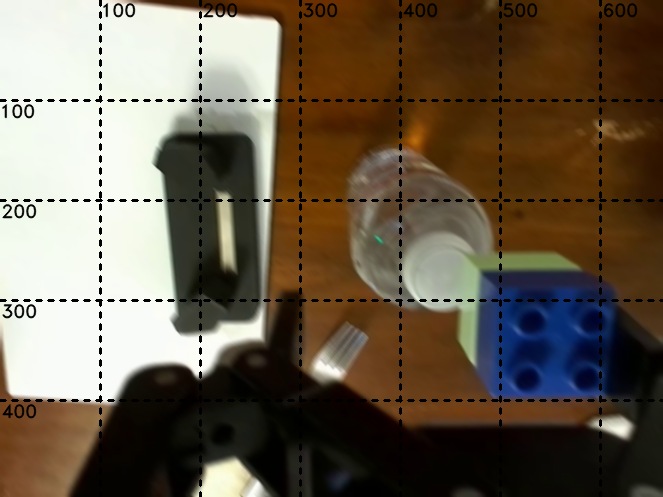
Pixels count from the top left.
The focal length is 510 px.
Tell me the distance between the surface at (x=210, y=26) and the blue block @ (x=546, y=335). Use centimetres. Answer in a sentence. The segment joining the surface at (x=210, y=26) and the blue block @ (x=546, y=335) has a length of 29.9 centimetres.
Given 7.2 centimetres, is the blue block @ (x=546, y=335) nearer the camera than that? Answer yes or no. No
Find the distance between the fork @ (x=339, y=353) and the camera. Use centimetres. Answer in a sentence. Along the camera's viewing axis, the fork @ (x=339, y=353) is 41.1 centimetres out.
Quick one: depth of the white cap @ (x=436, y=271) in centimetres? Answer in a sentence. The camera's distance to the white cap @ (x=436, y=271) comes out to 18.5 centimetres.
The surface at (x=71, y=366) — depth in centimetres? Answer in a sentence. The z-distance from the camera to the surface at (x=71, y=366) is 41.2 centimetres.
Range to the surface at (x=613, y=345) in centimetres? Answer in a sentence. Measured from the camera, the surface at (x=613, y=345) is 13.3 centimetres away.
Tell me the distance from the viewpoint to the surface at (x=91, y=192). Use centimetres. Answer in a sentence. The distance between the lens and the surface at (x=91, y=192) is 37.0 centimetres.
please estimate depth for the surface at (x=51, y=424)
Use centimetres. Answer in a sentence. As far as I can tell, the surface at (x=51, y=424) is 42.9 centimetres from the camera.
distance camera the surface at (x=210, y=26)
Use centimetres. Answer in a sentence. Measured from the camera, the surface at (x=210, y=26) is 33.7 centimetres away.
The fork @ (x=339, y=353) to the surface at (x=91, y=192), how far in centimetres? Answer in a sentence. The fork @ (x=339, y=353) and the surface at (x=91, y=192) are 22.2 centimetres apart.
